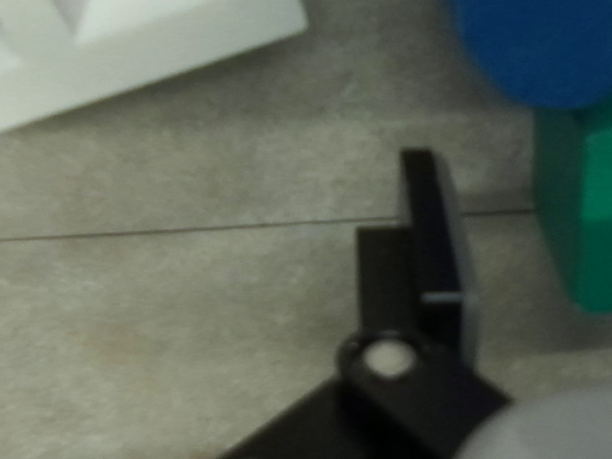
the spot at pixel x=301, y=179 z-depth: 180 millimetres
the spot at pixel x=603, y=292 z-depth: 160 millimetres
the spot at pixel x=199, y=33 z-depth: 115 millimetres
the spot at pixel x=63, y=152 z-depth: 174 millimetres
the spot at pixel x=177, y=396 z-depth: 224 millimetres
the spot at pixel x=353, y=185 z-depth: 182 millimetres
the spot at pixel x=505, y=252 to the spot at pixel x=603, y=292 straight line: 39 millimetres
